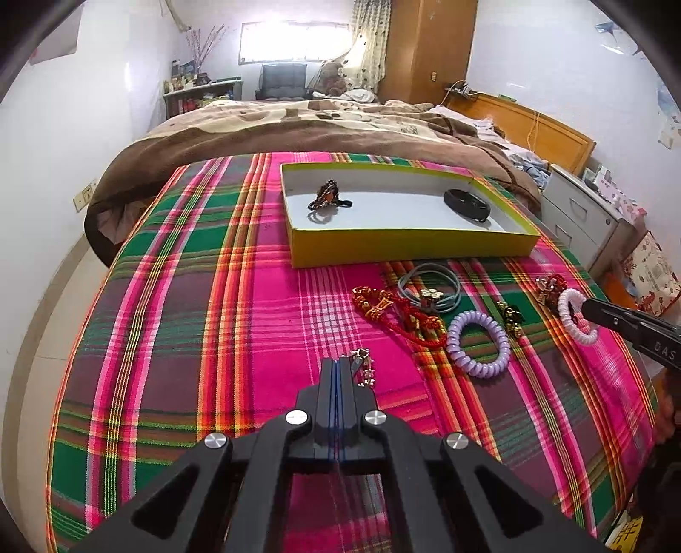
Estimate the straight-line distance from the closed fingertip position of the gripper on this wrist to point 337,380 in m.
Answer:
0.027

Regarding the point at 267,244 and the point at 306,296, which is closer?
the point at 306,296

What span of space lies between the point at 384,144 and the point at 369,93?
214.4cm

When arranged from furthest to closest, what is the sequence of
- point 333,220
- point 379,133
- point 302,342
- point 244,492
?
point 379,133, point 333,220, point 302,342, point 244,492

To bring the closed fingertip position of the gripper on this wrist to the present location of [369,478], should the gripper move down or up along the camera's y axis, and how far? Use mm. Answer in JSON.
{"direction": "down", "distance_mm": 51}

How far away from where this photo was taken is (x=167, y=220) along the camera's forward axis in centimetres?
22.5

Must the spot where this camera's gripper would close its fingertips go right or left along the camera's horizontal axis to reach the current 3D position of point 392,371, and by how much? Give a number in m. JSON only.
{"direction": "right", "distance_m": 0.032}

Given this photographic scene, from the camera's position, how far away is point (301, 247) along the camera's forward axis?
0.180 m

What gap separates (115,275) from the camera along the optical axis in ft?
0.544

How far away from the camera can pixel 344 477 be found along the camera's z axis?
0.102 m

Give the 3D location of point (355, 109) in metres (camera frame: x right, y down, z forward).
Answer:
(0.097, -1.021, 1.151)

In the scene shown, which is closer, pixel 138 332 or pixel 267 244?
pixel 138 332

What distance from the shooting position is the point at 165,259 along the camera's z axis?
0.616 ft

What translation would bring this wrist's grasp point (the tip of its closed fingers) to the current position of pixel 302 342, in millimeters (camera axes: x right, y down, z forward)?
(-21, -8, 22)

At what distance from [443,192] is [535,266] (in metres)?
0.164

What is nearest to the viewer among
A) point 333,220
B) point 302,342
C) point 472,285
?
point 302,342

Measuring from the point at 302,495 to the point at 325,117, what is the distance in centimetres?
115.3

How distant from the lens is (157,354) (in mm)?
131

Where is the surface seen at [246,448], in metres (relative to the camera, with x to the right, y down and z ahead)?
(-0.028, 0.047, 0.067)

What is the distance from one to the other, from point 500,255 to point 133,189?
32.73 inches

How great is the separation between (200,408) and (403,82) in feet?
8.626

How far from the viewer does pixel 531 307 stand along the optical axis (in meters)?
0.195

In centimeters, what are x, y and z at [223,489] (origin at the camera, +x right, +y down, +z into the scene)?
(-3.1, 5.2, 5.1)

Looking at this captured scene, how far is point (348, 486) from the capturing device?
0.325ft

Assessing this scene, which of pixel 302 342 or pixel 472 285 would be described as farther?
pixel 472 285

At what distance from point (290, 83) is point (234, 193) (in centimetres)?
266.0

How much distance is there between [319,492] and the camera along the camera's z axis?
0.314 feet
